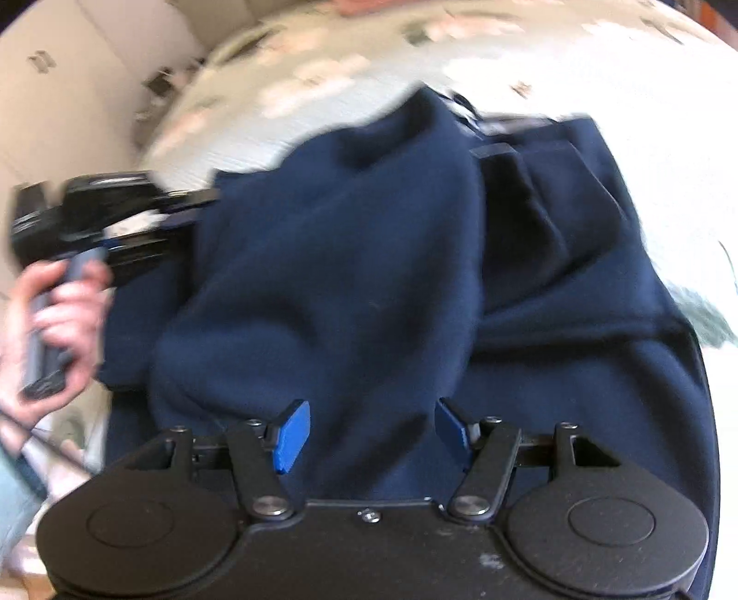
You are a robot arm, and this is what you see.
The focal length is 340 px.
Give me the depth of the surface at column 648, row 312. (Unit: m)
Answer: About 0.16m.
Please give distance of the surface at column 458, row 44 from the surface at column 667, row 322. (Unit: m)
Answer: About 0.53m.
what is distance between the surface at column 220, row 141 and the surface at column 423, row 53
(Unit: m)
Answer: About 0.37m.
Please compare the surface at column 484, row 395 and the surface at column 423, row 53 and say which is nearer to the camera.
Answer: The surface at column 484, row 395.
Looking from the camera, how much further away is the surface at column 220, row 141 than the surface at column 622, row 359, in m?
Answer: About 0.31m.
